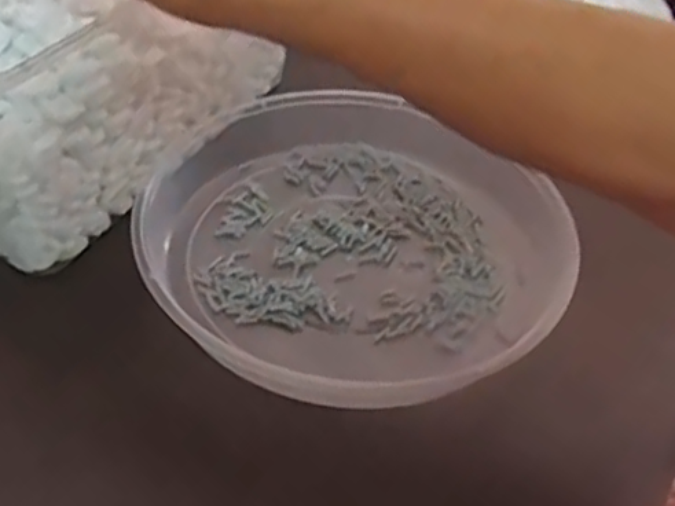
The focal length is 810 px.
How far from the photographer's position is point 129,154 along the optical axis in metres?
0.455

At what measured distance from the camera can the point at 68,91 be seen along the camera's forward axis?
0.396 metres

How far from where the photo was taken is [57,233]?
1.415ft

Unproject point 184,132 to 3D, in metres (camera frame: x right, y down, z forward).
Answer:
(-0.096, -0.076, 0.507)

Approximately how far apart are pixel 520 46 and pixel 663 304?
208 millimetres

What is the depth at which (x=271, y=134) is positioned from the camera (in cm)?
85.2

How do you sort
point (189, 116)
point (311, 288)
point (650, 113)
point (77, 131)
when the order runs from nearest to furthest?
point (650, 113)
point (77, 131)
point (311, 288)
point (189, 116)

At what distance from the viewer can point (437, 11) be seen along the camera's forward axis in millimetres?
301

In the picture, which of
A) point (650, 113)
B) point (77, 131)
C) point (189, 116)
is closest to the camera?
point (650, 113)

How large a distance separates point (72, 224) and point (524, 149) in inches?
9.84

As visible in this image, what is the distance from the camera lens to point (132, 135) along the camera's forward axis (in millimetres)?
446

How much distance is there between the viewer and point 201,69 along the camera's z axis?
485 mm

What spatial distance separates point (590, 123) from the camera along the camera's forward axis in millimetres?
298

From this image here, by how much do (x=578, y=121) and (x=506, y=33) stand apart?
0.134ft

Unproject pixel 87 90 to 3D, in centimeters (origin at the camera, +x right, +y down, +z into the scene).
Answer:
(-12.3, -8.0, 39.4)

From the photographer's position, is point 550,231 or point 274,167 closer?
point 550,231

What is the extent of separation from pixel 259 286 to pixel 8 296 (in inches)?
5.59

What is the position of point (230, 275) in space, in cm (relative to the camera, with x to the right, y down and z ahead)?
(-6.0, 1.3, 45.3)

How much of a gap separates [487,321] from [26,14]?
30.1 centimetres

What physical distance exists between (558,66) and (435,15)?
48 mm

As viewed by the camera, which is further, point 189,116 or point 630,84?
point 189,116

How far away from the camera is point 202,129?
52.5cm

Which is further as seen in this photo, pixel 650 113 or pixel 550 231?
pixel 550 231
